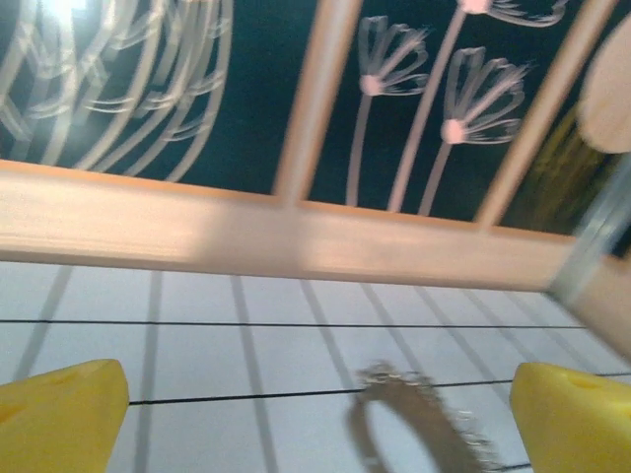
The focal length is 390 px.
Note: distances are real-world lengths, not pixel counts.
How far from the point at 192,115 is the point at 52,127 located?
0.14 meters

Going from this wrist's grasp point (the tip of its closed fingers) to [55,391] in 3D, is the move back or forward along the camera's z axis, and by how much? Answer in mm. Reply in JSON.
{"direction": "back", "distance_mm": 20}

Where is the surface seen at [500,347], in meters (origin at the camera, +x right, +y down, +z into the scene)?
(0.267, 0.155, 0.554)

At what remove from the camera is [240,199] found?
509 millimetres

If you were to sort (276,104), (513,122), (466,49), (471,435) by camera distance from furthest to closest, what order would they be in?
(513,122), (466,49), (276,104), (471,435)

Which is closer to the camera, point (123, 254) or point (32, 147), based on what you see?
point (32, 147)

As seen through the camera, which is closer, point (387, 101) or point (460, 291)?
point (387, 101)

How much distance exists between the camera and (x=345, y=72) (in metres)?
0.47

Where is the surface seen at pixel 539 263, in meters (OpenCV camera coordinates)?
(0.441, 0.049, 0.756)

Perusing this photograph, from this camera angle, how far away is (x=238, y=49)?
42.2 cm

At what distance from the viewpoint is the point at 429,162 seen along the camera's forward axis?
22.22 inches

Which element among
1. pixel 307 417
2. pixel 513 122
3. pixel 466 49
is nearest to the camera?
pixel 307 417

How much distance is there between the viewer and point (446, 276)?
0.70m

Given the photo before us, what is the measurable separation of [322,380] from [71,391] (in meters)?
0.36

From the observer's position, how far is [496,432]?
1.357ft

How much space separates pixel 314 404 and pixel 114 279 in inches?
10.85

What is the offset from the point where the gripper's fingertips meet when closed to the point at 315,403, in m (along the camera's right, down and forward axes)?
(0.000, 0.129, 0.290)

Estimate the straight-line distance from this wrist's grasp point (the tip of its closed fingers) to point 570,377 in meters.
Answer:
0.05

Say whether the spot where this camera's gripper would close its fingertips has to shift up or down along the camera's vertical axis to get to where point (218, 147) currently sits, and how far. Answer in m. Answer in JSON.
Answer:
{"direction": "up", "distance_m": 0.144}

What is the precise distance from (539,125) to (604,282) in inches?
13.84

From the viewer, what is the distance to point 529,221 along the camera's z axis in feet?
2.26

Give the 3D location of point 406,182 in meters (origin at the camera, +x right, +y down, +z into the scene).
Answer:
(0.136, -0.082, 0.572)

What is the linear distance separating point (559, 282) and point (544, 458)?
829mm

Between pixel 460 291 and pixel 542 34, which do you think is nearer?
pixel 542 34

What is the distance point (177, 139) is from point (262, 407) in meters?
0.31

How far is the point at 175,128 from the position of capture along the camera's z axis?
17.49 inches

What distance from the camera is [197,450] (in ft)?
1.02
